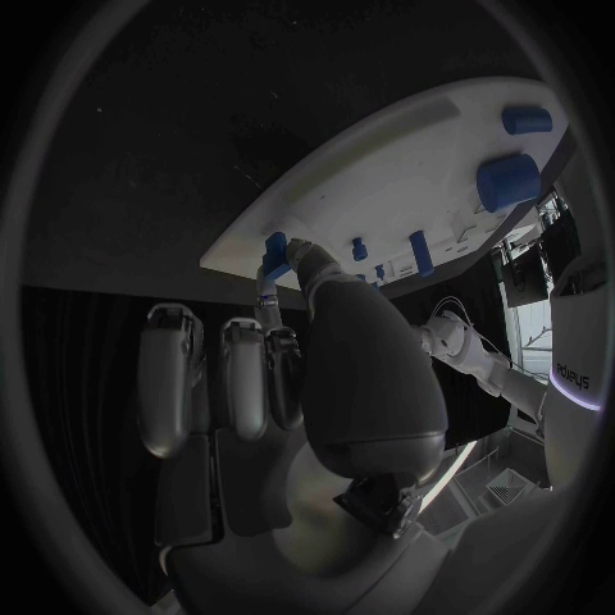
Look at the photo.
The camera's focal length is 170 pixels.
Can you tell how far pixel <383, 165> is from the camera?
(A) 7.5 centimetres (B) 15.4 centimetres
A
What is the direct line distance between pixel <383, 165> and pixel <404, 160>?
1.3 centimetres
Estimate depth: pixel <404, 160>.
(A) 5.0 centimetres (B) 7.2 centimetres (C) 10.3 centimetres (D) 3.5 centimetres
B
